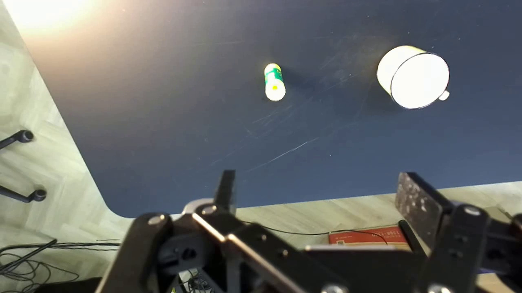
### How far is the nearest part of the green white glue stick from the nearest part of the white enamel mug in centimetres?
17.6

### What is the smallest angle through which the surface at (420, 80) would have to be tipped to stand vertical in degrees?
87

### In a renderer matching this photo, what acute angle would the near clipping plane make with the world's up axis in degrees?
60

